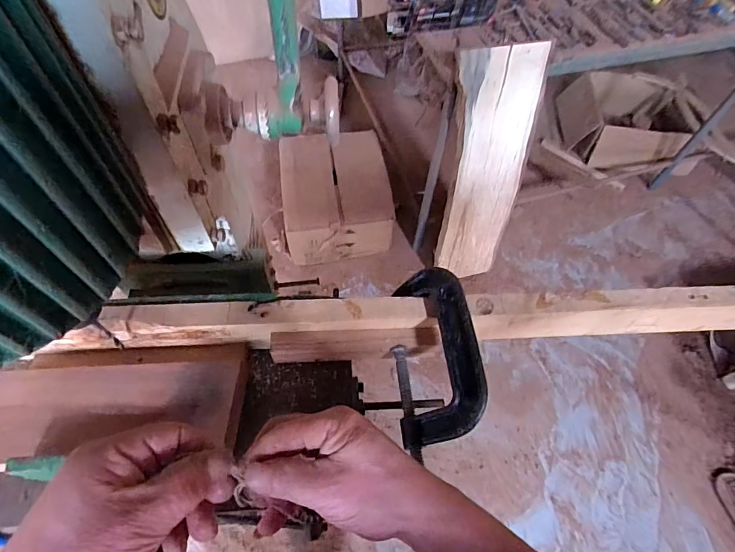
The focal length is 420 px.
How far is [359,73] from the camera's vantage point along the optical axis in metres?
2.181

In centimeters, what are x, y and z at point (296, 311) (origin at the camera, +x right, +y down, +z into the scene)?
(-8.2, 4.1, 48.0)

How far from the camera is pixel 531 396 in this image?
4.473 feet

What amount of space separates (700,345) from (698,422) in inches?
10.54

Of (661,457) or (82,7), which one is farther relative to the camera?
(661,457)

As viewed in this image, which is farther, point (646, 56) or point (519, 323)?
point (646, 56)

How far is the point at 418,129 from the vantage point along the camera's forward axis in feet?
6.808

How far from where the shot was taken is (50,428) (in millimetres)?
428

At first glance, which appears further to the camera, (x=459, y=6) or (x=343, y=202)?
(x=343, y=202)

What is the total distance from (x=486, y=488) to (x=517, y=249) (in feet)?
2.949

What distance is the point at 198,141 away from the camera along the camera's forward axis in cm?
41.2

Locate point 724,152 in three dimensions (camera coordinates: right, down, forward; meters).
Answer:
(1.436, -0.497, 1.681)

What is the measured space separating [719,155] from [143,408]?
7.141ft

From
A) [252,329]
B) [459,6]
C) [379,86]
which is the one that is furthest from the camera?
[379,86]

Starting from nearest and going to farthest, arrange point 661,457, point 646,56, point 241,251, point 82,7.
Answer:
point 82,7 → point 241,251 → point 646,56 → point 661,457

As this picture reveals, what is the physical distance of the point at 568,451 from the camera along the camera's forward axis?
1.286 metres

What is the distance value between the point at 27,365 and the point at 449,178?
1107 mm

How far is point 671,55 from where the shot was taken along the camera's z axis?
1196 mm

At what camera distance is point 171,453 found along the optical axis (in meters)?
0.241

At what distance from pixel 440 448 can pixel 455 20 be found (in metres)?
1.202

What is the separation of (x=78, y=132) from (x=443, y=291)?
36.5 centimetres

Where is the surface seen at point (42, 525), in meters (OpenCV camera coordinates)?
(-0.153, 0.117, 0.196)

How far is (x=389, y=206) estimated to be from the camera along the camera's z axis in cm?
148.4
